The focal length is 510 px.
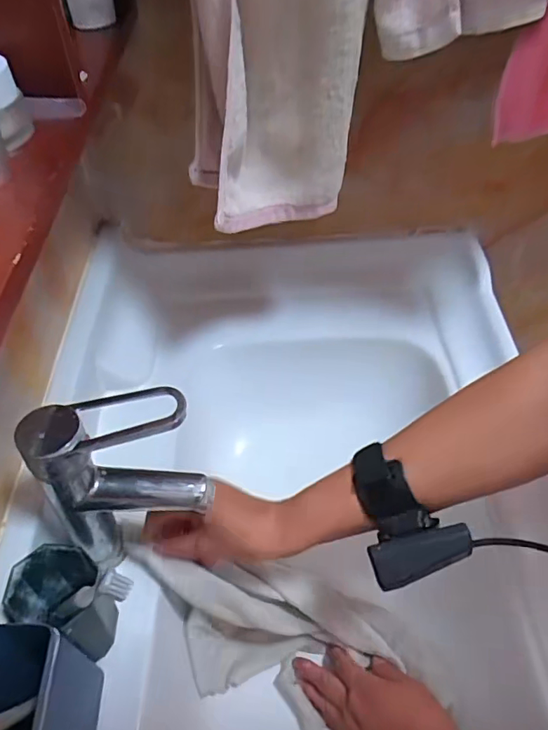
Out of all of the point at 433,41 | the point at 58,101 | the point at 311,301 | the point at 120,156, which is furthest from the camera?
the point at 311,301

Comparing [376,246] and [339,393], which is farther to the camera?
[376,246]

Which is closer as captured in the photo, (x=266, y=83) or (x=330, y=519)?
(x=330, y=519)

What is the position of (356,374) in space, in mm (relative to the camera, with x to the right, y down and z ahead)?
(94, 19, 616)

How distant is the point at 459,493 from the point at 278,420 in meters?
0.28

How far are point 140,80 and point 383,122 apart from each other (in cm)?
25.9

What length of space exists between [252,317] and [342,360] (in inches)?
5.00

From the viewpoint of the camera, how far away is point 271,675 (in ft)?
1.54

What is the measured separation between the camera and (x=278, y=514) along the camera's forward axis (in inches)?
15.11

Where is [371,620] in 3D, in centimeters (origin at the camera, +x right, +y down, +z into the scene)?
(8.9, 23.8, 45.1)

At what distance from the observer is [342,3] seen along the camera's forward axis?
0.39 meters

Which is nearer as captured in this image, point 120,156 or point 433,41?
point 433,41

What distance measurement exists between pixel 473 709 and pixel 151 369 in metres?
0.44

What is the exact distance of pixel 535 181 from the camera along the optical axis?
0.66m

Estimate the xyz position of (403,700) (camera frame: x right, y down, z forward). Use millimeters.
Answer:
(101, 266, 378)

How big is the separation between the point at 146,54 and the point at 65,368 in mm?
302

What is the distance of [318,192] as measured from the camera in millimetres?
487

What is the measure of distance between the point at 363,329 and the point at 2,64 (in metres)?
0.45

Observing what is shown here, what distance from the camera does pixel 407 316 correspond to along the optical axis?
2.134 feet

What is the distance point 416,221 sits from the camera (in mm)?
705

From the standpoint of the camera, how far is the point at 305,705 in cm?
43.6

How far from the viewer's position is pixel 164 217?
0.68m

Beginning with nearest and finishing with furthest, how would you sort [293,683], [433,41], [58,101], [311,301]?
[58,101], [433,41], [293,683], [311,301]
